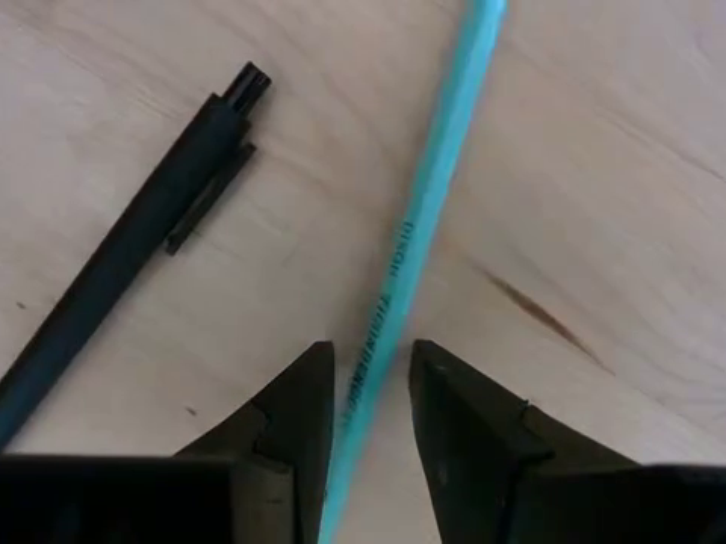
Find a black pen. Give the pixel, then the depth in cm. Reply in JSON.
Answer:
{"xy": [127, 257], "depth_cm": 10.6}

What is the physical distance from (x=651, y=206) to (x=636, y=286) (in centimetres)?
1.7

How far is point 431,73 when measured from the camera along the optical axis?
0.105 meters

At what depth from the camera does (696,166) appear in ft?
0.351

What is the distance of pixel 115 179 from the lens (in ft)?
0.359

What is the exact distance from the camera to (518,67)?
105 mm

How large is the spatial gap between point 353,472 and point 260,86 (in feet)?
0.297

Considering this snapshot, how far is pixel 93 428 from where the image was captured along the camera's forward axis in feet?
0.385

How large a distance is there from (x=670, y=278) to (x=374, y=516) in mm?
87

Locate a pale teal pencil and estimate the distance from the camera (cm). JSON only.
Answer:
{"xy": [431, 197], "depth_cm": 10.6}

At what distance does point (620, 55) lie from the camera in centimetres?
10.4

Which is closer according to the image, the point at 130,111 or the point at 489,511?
the point at 489,511

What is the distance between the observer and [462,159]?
107 mm

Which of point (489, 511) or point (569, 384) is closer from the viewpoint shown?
point (489, 511)

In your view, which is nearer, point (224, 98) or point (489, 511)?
point (489, 511)

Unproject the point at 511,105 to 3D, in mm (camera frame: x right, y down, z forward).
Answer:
(31, -35, 106)

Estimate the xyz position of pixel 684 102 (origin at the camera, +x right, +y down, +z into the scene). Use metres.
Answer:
(0.066, -0.035, 0.105)

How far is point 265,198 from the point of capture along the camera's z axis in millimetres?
109

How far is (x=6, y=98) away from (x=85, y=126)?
0.79 inches
